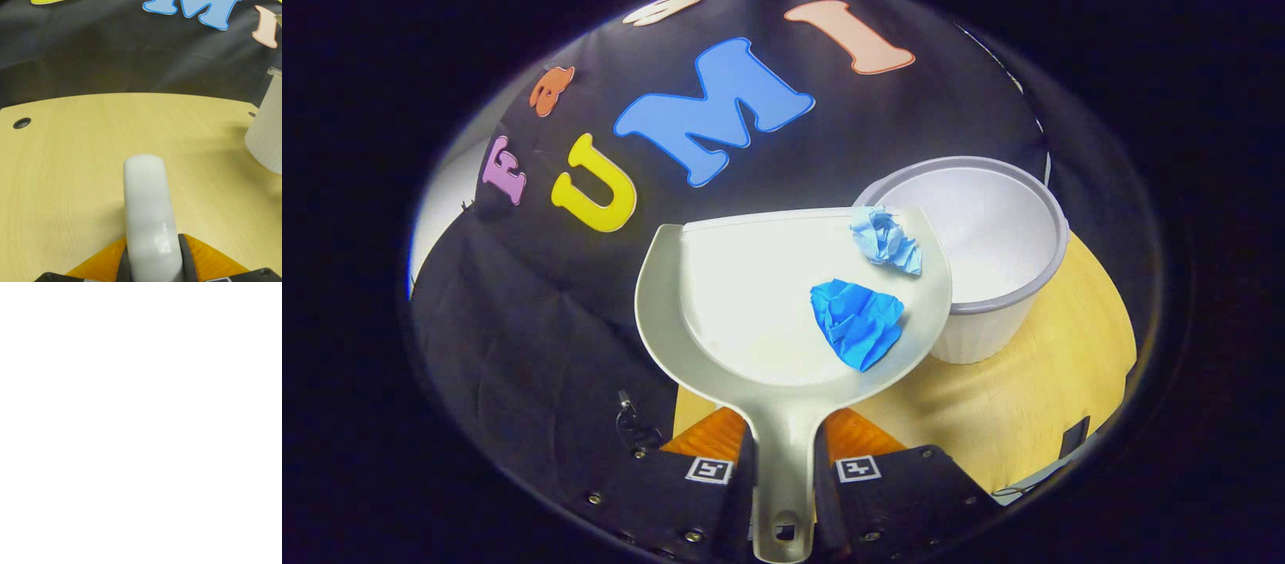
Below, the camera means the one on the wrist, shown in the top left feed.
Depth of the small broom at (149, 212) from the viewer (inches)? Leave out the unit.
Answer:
4.7
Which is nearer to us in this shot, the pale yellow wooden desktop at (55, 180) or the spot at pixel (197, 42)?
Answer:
pale yellow wooden desktop at (55, 180)
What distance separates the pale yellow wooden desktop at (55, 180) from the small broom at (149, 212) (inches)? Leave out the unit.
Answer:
9.6
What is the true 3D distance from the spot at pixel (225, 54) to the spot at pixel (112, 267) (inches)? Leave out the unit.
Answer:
30.8
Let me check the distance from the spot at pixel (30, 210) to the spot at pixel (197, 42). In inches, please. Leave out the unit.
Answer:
28.8
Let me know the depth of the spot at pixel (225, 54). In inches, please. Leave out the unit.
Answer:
21.5
